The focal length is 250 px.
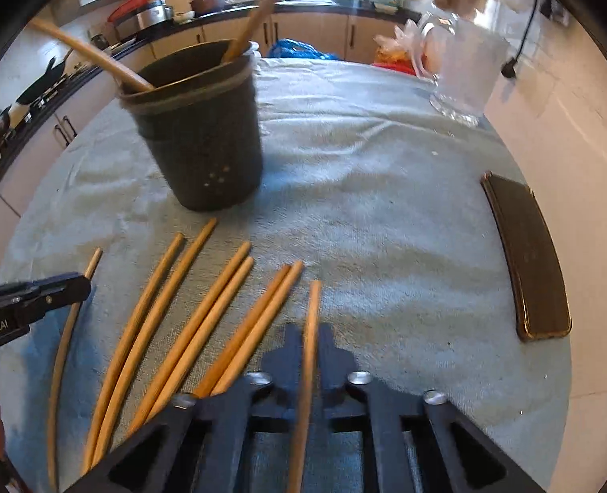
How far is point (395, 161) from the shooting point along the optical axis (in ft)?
0.63

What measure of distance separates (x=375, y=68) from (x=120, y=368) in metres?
0.50

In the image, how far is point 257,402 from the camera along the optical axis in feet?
0.22

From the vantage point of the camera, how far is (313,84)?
27.1cm

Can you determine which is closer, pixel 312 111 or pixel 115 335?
pixel 115 335

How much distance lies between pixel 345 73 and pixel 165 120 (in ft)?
1.03

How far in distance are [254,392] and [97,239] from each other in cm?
19.0

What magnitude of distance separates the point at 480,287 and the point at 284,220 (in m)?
0.14

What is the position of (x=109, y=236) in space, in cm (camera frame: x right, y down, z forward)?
(-15.9, -1.2, 15.6)

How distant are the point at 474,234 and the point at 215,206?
19.5cm

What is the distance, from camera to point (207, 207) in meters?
0.16

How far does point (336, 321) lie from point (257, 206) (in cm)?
9.3

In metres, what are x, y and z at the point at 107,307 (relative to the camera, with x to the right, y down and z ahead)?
(-0.137, 0.039, 0.127)

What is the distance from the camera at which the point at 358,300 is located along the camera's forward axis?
0.436ft

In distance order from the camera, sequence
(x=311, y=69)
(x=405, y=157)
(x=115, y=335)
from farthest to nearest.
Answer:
(x=311, y=69) > (x=405, y=157) > (x=115, y=335)

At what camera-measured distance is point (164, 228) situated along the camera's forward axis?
0.16 meters

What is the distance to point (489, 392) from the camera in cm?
10.0

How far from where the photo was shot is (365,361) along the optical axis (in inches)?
4.57

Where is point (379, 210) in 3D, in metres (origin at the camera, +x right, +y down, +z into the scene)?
(0.053, -0.026, 0.165)

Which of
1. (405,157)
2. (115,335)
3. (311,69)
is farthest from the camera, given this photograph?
(311,69)

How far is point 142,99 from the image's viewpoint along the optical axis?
0.08 meters

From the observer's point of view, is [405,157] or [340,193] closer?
[340,193]

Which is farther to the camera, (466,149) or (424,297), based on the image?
(466,149)
